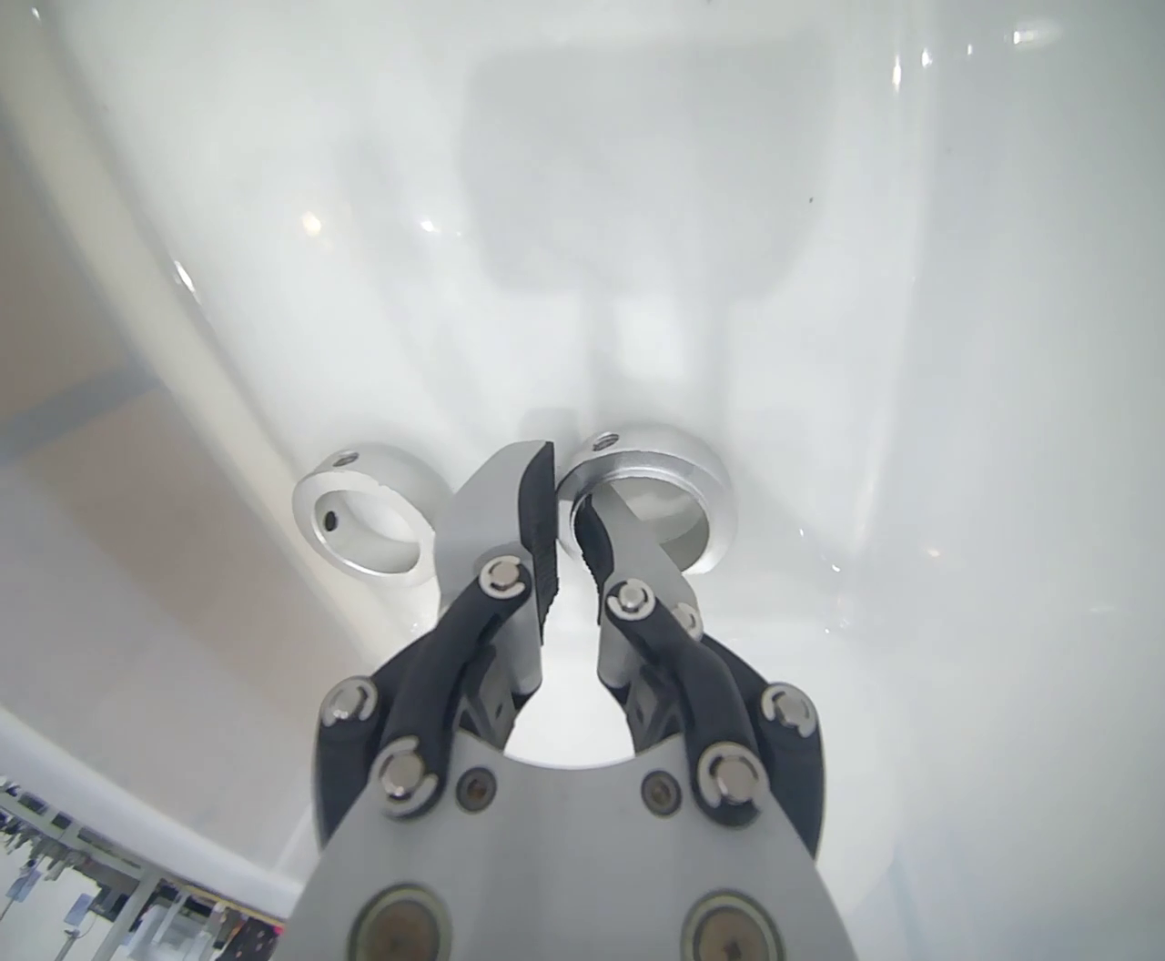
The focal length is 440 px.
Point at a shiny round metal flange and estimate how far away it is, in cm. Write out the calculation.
Pixel: (665, 471)
Endpoints: (558, 483), (735, 507)
Span in pixels = √((735 − 558)² + (507 − 483)²) = 179 px
Actual span ≈ 4.7 cm
Distance = focal length × actual span ÷ span in pixels = 440 × 4.7 ÷ 179 = 11.6 cm
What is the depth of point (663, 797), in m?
0.06
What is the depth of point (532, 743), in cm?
23.9
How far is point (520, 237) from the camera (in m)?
0.10
